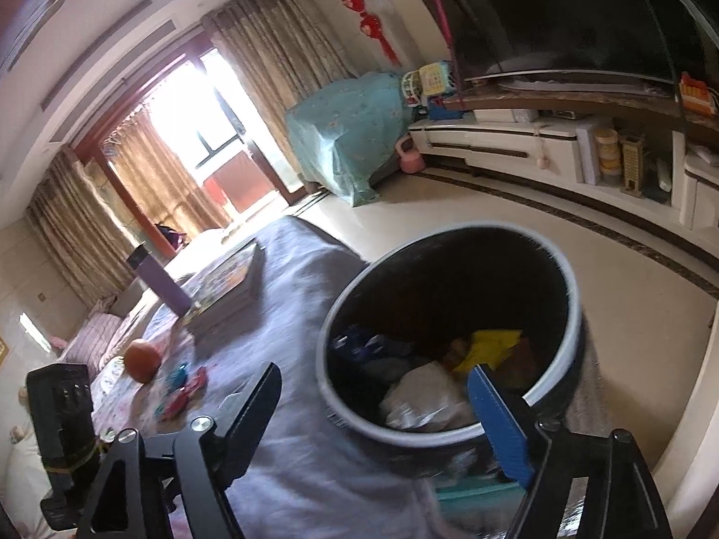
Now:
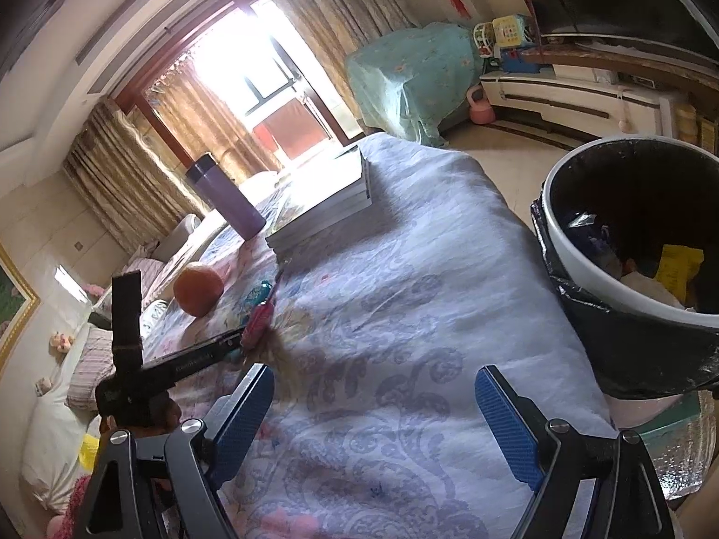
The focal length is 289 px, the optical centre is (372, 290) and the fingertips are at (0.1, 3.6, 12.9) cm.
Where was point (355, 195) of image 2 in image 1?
[241, 294]
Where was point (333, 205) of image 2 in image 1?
[227, 301]
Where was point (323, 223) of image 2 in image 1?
[221, 316]
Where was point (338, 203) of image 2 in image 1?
[230, 300]
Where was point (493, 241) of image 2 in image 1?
[294, 352]
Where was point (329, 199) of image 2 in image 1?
[222, 298]
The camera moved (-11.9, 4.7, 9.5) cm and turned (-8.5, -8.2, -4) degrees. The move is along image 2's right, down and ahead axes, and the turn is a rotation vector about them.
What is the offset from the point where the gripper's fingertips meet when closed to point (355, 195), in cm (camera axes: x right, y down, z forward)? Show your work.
In image 1: (241, 294)
Lens distortion: too large to triangulate
Estimated depth: about 33.4 cm
Right of the camera: about -2.0 cm
Down from the camera: about -11.4 cm
From the fingertips = (right, down, depth) - fingertips = (-2.0, -11.4, 33.4) - (0.1, 3.6, 12.9) = (-2.1, -15.0, 20.5) cm
Between the fingers? no
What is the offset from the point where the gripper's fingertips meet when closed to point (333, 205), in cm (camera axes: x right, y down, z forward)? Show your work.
In image 1: (227, 301)
Lens distortion: too large to triangulate
Estimated depth: about 34.2 cm
Right of the camera: about -4.7 cm
Down from the camera: about -10.5 cm
From the fingertips = (right, down, depth) - fingertips = (-4.7, -10.5, 34.2) - (0.1, 3.6, 12.9) = (-4.8, -14.1, 21.3) cm
Between the fingers? no
